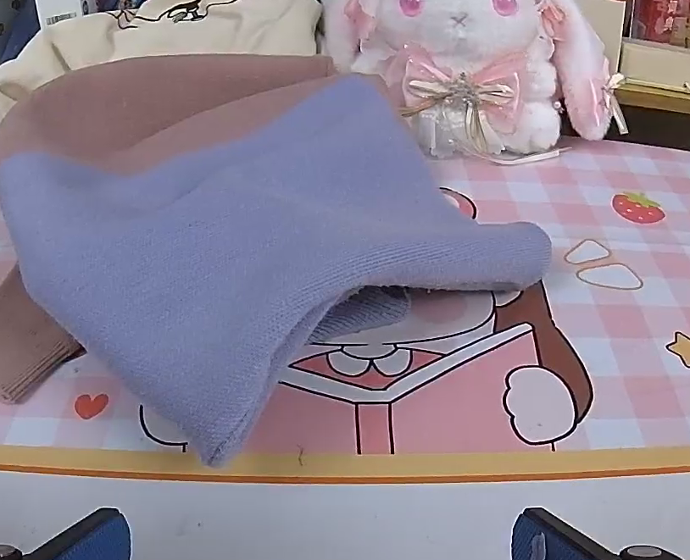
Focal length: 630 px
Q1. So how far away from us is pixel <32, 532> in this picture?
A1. The depth is 0.217 meters.

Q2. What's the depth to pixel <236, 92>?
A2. Its depth is about 0.412 meters.

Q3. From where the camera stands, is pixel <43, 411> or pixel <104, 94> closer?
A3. Closer: pixel <43, 411>

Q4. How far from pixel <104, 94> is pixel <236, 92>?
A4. Just about 0.091 meters.

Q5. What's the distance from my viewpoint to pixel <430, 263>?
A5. The depth is 0.267 meters.

